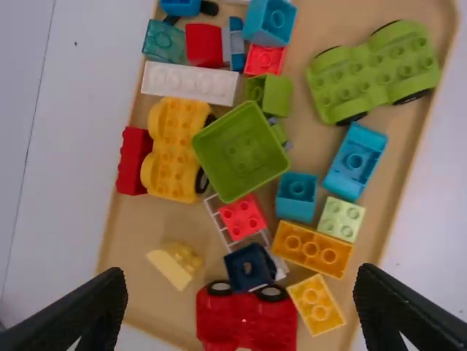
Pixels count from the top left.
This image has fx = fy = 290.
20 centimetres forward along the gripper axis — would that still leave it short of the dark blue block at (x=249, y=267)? nope
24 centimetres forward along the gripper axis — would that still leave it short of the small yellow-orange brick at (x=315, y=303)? nope
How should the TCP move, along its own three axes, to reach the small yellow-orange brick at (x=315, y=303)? right 6.6 centimetres, down 13.5 centimetres, forward 10.5 centimetres
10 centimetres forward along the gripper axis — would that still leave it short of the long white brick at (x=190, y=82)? yep
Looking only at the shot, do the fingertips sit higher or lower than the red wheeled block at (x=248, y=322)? higher
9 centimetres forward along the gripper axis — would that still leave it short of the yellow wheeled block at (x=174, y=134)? yep
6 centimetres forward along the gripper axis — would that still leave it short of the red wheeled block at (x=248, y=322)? yep
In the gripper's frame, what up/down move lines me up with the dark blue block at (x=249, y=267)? down 10.8 centimetres
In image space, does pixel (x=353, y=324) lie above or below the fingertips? below
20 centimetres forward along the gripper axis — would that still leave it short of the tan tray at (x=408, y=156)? nope
